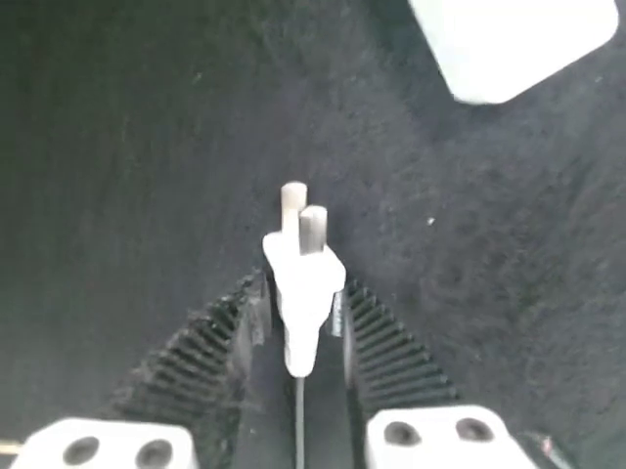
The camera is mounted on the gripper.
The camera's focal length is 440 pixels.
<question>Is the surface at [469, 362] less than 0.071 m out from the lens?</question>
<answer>No.</answer>
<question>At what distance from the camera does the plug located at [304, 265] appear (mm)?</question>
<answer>109 mm.</answer>
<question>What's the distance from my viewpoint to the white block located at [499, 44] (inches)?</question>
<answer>3.4 in.</answer>
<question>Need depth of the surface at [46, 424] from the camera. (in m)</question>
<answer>0.129 m.</answer>
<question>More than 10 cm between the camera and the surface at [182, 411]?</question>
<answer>No.</answer>
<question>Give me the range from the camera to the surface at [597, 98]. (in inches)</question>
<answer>4.4 in.</answer>
